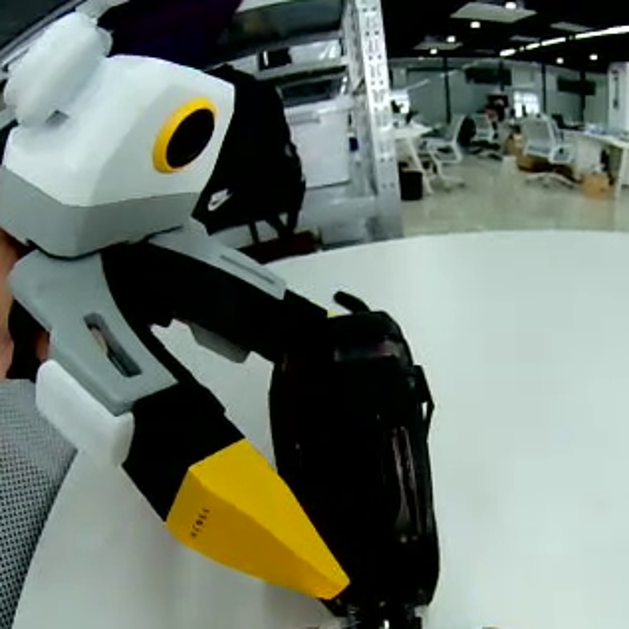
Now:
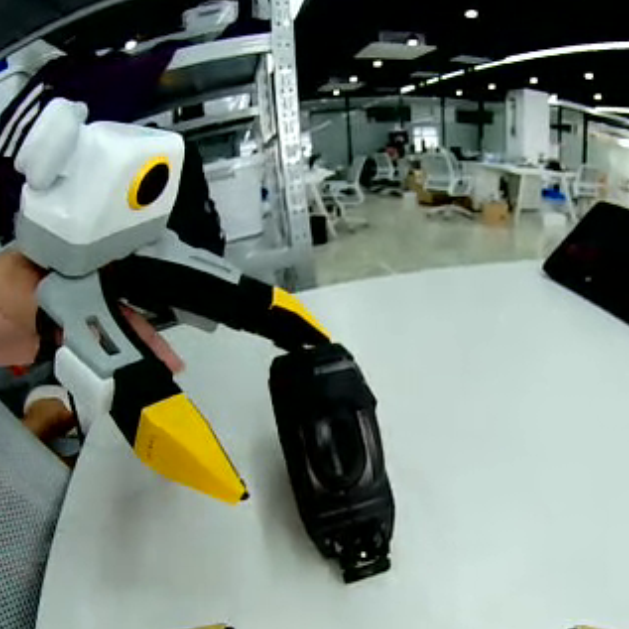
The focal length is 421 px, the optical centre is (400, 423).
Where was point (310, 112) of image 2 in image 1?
[407, 69]
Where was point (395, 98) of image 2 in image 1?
[495, 60]
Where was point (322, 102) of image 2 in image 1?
[419, 60]
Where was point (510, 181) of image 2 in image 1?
[612, 154]
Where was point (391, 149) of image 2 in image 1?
[491, 112]
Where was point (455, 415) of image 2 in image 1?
[545, 419]
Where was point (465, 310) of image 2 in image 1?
[566, 281]
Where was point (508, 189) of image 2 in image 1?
[610, 162]
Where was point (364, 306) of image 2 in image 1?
[454, 264]
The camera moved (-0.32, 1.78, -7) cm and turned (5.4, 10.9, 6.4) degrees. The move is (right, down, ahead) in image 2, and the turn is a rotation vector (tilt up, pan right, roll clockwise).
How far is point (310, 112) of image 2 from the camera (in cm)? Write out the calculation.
In image 1: (407, 69)
Lens distortion: too large to triangulate
Estimated depth ≈ 450.1 cm
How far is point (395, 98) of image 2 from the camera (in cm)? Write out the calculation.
In image 1: (495, 60)
Lens distortion: too large to triangulate
Estimated depth ≈ 453.7 cm
